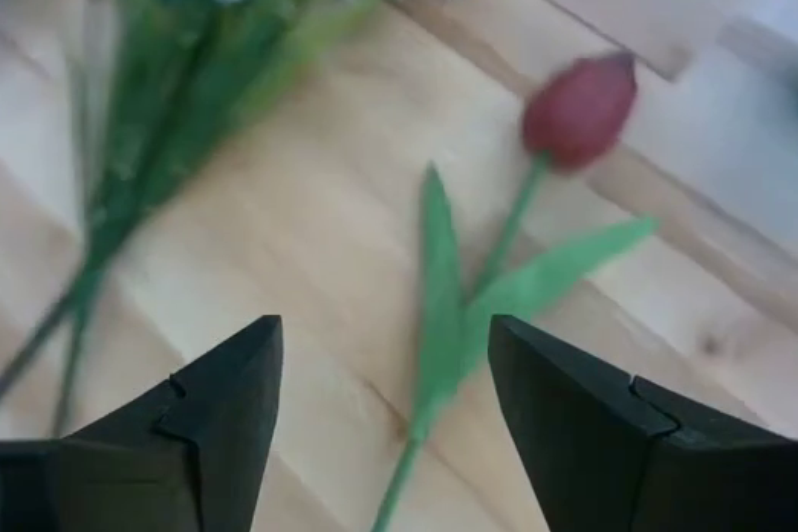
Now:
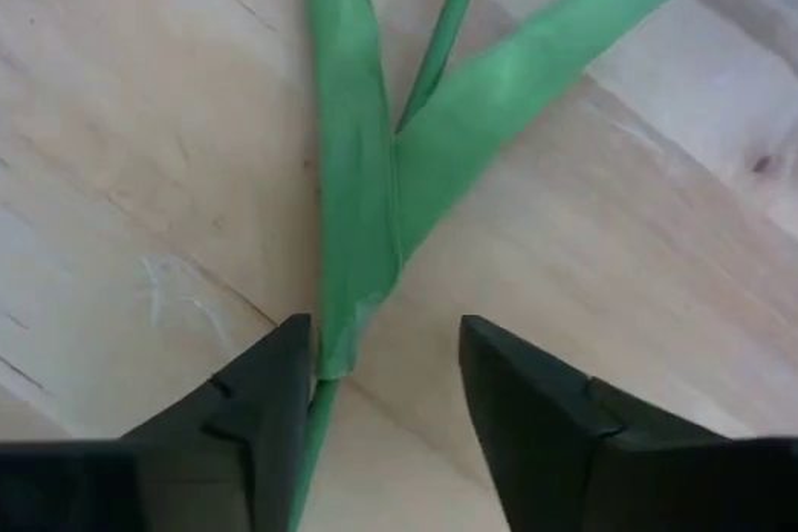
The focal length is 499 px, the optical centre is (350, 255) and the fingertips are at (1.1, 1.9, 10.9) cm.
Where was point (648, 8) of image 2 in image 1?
[630, 245]
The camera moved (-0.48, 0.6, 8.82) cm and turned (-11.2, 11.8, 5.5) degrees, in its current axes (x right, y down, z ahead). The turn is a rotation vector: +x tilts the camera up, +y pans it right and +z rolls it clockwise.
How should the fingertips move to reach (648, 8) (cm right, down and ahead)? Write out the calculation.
Match in image 1: (630, 245)
Lens distortion: small
With the camera's turn undone = (630, 245) rotated by (11.2, -11.8, -5.5) degrees = (506, 130)
Shift in x = 506 - 648 = -142 px
Pixels from centre = 506 - 350 = 156 px
Depth = (focal length * move right - pixels from centre * move ahead) / shift = (499 * (-0.48) - 156 * 8.82) / (-142) = (-239.52 - 1375.92) / (-142) = -1615.44 / (-142) = 11.4 cm
Right of the camera = (x - centre x) * depth / focal length = (648 - 350) * 11.4 / 499 = 6.8 cm
Down from the camera = (y - centre y) * depth / focal length = (8 - 255) * 11.4 / 499 = -5.6 cm
From the fingertips = (right, down, depth) - fingertips = (6.8, -5.6, 11.4) - (1.1, 1.9, 10.9) = (5.7, -7.5, 0.5) cm
Would the fingertips close on that exact spot? no
